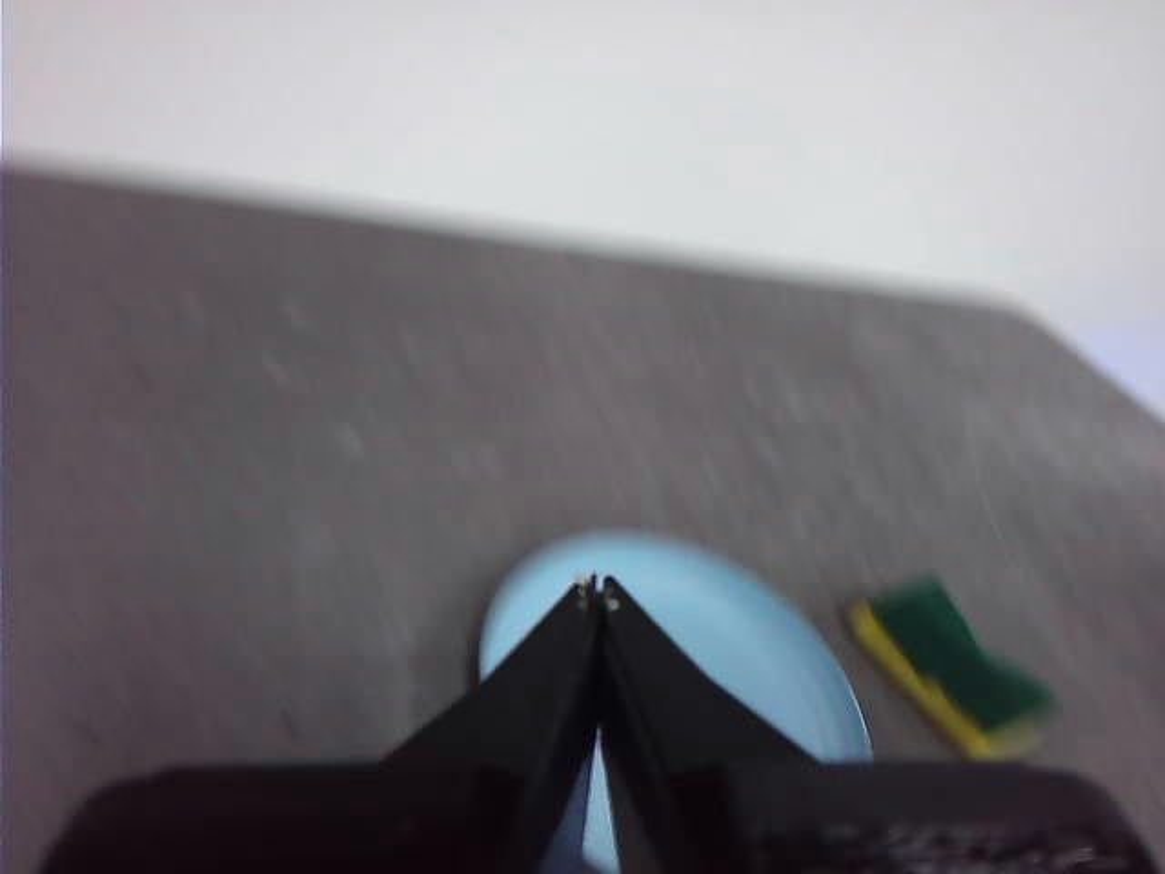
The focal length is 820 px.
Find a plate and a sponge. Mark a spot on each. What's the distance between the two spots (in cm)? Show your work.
Plate: pixel (729, 640), depth ≈ 46.3 cm
Sponge: pixel (951, 663), depth ≈ 48.4 cm
Gap across the image ≈ 13.4 cm
Depth gap = 48.4 - 46.3 = 2.1 cm
Total distance = √(gap across the image² + depth gap²) = √(13.4² + 2.1²) = 13.6 cm
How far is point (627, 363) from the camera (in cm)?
67.9
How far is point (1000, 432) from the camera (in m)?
0.806
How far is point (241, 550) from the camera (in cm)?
41.4
